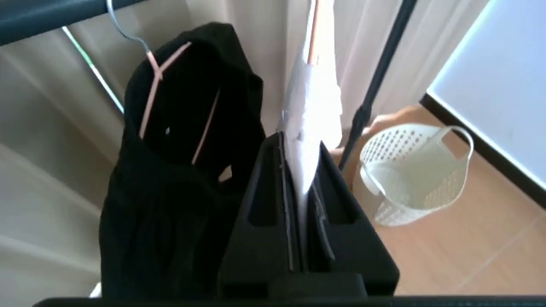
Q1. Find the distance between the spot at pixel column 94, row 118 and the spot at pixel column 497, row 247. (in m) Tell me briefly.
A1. Somewhere around 1.524 m.

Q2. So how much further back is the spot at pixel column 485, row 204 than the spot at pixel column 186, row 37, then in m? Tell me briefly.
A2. by 0.969 m

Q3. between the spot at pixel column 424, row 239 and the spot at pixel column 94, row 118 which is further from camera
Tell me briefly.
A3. the spot at pixel column 424, row 239

